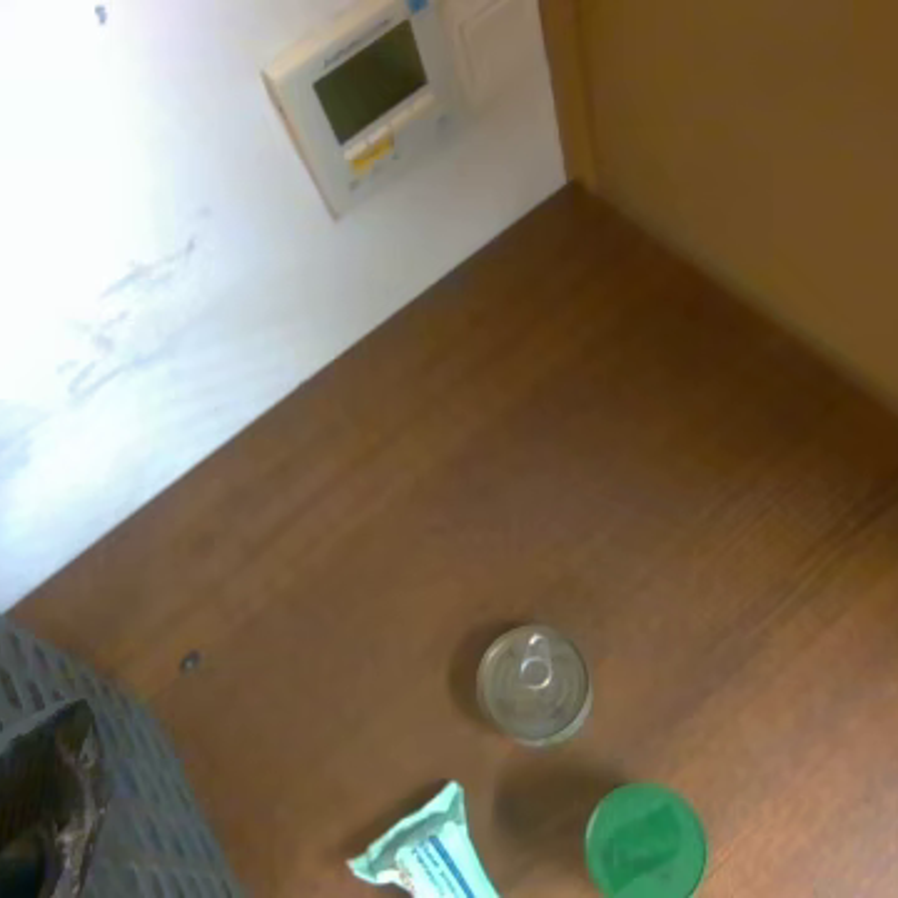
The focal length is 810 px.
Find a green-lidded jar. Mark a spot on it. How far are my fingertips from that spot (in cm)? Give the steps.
Where the fingertips would meet: pixel (524, 743), depth: about 9.5 cm
Green-lidded jar: pixel (647, 849), depth: about 43.2 cm
Ahead = object depth - fingertip depth = 43.2 - 9.5 = 33.7 cm
Right of the fingertips: about 6.5 cm
Down from the fingertips: about 18.2 cm
Total distance = sqrt(ahead^2 + right^2 + down^2) = sqrt(33.7^2 + 6.5^2 + 18.2^2) = 38.8 cm
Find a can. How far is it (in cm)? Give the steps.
Position in the image: (537, 697)
Edge pixels: (493, 644), (577, 728)
Span in the image = sqrt((577 - 493)^2 + (728 - 644)^2) = 119 px
Physical span: about 7.8 cm
Depth = focal length * physical span / span in the image = 810 * 7.8 / 119 = 53.1 cm
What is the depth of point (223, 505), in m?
0.665
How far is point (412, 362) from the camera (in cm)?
70.5
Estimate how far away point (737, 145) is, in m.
0.574
